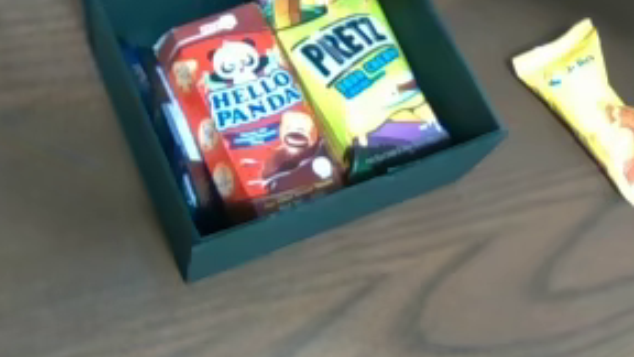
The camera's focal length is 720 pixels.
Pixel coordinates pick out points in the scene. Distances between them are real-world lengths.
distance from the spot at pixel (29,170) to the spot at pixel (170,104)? Roughly 101 millimeters.
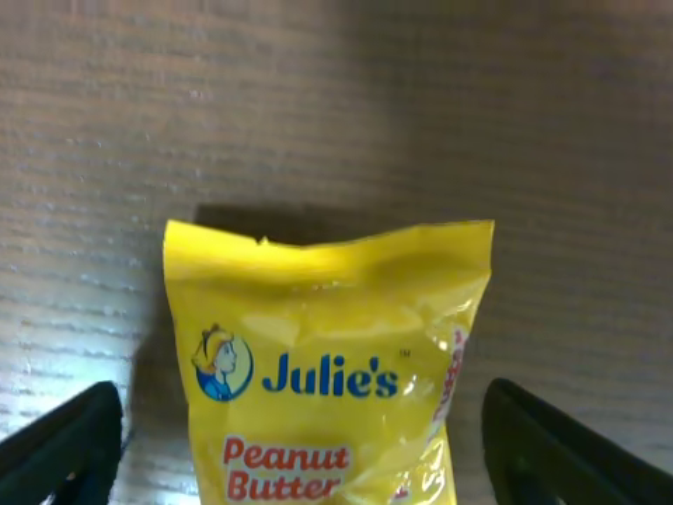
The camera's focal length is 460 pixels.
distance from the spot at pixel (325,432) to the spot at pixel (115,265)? Roughly 61 millimeters.
